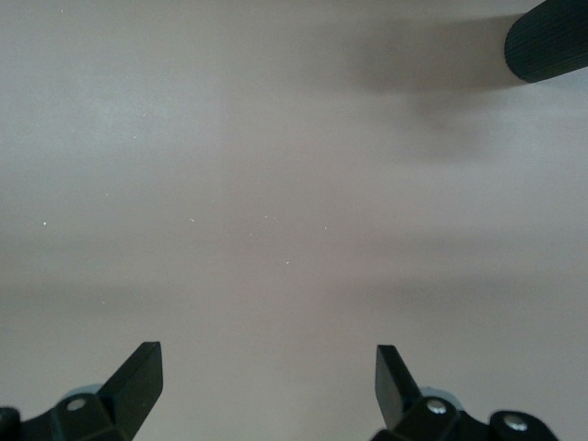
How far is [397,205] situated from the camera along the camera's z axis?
0.547 m

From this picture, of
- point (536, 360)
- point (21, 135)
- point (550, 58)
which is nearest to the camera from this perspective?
point (550, 58)

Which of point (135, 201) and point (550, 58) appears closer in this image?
point (550, 58)

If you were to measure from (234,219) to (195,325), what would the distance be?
183 mm

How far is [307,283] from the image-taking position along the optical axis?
1.856 ft

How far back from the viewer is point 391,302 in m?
0.572

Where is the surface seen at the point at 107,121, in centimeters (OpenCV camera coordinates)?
(-26.8, -14.3, 52.3)

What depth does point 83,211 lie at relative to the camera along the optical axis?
1.785 feet

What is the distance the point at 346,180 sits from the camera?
0.540m

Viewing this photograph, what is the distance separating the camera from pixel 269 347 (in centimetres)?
58.3

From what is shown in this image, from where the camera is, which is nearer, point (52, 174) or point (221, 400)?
point (52, 174)

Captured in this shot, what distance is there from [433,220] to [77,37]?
57.5cm

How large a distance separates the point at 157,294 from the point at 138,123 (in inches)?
10.16

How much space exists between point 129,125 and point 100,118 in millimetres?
43

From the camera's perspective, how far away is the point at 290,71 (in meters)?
0.515

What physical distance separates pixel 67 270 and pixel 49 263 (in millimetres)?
29

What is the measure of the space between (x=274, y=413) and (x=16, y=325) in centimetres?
43.5

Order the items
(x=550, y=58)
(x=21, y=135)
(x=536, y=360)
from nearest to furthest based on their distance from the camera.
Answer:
(x=550, y=58)
(x=21, y=135)
(x=536, y=360)

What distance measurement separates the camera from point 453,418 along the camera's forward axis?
9.9 cm

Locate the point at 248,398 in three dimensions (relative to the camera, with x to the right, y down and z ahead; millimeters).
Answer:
(-75, 292, 597)

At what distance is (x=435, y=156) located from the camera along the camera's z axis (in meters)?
0.536

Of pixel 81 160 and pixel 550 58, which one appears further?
pixel 81 160

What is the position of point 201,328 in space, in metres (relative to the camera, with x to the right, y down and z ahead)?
(-0.147, 0.171, 0.577)
